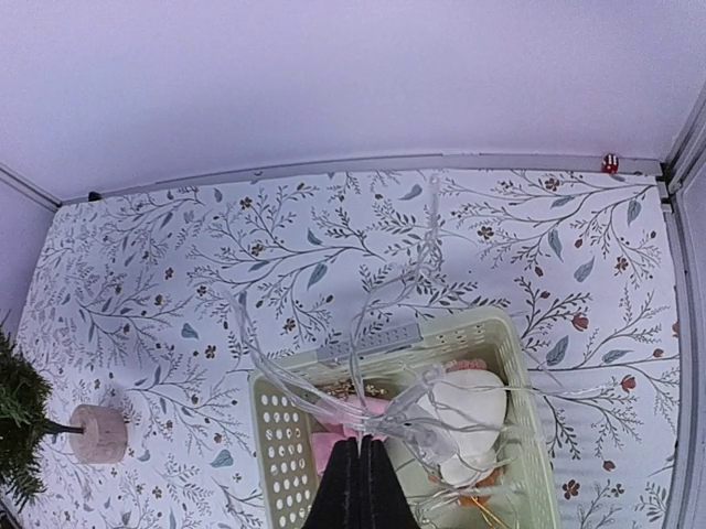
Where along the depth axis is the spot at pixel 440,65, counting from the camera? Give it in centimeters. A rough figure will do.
roughly 30 centimeters
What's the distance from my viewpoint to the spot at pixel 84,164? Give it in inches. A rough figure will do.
roughly 22 inches
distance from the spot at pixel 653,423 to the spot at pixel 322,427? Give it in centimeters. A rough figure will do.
roughly 31 centimeters
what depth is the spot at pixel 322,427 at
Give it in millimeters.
roughly 326 millimeters
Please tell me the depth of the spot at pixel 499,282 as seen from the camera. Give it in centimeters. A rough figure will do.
roughly 33 centimeters
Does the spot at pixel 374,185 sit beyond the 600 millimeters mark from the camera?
no
